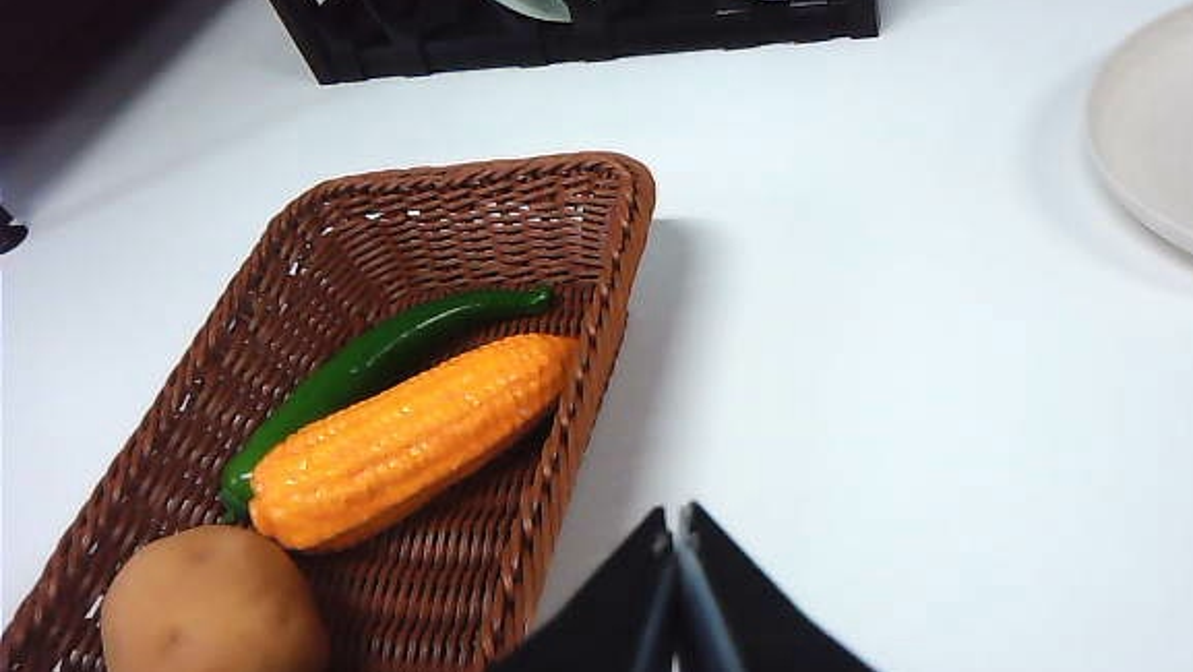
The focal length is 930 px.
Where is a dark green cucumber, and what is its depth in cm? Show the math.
Pixel: (362, 373)
Opposite edges: (221, 481), (499, 290)
Span in pixels = sqrt((499 - 221)**2 + (481 - 290)**2) = 337 px
Real span ~ 14.1 cm
Depth = focal length * real span / span in pixels = 930 * 14.1 / 337 = 38.9 cm
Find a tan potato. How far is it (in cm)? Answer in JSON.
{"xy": [211, 621], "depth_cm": 30.6}
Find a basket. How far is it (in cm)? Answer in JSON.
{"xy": [590, 199], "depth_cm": 43.0}
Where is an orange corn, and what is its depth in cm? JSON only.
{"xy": [416, 443], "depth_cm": 35.1}
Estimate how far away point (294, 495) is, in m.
0.345
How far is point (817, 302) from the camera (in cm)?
42.6
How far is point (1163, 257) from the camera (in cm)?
39.2
